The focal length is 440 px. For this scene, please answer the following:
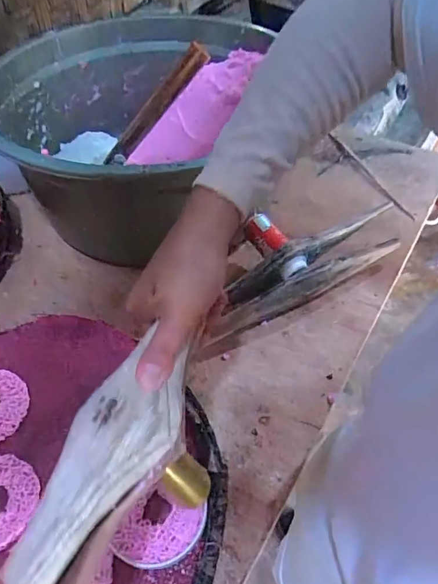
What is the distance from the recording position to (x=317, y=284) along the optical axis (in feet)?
1.629

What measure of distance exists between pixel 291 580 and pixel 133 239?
15.77 inches

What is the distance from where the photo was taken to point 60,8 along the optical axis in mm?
1054

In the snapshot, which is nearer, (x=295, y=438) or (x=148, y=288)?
(x=148, y=288)

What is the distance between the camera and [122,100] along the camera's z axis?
0.738m

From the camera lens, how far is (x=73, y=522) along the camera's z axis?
0.222 meters

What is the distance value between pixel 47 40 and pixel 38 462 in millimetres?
559

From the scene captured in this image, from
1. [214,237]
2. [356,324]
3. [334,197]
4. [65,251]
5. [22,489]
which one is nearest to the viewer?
[214,237]

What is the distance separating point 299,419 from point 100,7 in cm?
117.0

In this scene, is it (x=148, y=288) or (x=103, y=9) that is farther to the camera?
(x=103, y=9)

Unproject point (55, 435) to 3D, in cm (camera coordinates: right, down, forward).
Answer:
(-15.5, 13.6, 40.4)

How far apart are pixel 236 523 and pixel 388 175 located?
560 mm

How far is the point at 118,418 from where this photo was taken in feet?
0.830

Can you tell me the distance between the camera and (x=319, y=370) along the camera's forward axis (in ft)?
1.550

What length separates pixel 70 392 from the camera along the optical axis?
0.433 m

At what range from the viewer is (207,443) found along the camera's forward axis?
399 mm

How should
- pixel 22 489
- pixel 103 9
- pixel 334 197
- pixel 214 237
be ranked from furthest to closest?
1. pixel 103 9
2. pixel 334 197
3. pixel 22 489
4. pixel 214 237

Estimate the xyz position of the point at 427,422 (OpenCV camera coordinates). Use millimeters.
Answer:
(117, 74, 253)

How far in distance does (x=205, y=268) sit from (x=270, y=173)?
0.263ft

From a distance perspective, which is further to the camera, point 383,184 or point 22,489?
point 383,184

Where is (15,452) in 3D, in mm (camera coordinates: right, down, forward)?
(-188, 148, 392)

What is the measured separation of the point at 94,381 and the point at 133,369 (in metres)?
0.188

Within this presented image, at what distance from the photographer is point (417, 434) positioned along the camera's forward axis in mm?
257
